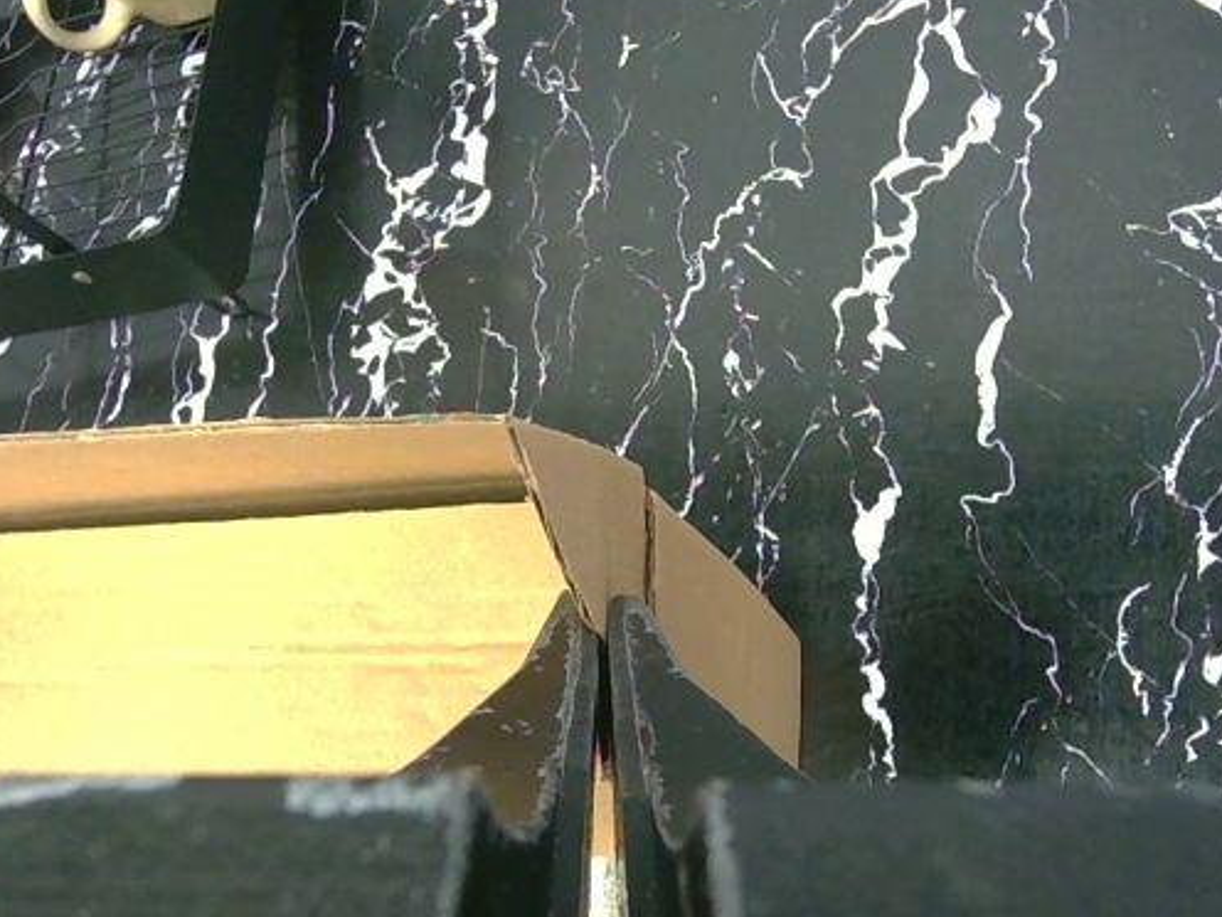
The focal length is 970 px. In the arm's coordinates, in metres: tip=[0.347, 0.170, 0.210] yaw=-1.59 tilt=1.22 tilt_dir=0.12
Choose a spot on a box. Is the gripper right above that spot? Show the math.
Box: at (245, 595)
Going straight down, the gripper lands at: (601, 619)
Offset right in the image: about -0.085 m
Offset up in the image: about 0.014 m
Image right, in the arm's axes = (cos(yaw), sin(yaw)) = (cos(-1.59), sin(-1.59)) = (-0.019, -1.000)
Image up, in the arm's axes = (-sin(yaw), cos(yaw)) = (1.000, -0.019)
Move = offset right * image right + offset up * image up = -0.085 * (-0.019, -1.000) + 0.014 * (1.000, -0.019) = (0.016, 0.085) m
New position = tip + move = (0.347, 0.170) + (0.016, 0.085) = (0.363, 0.255) m
Length of the move = sqrt(0.016^2 + 0.085^2) = 0.086 m
Lined up (within 0.02 m)? 0.086 >= 0.02, so no
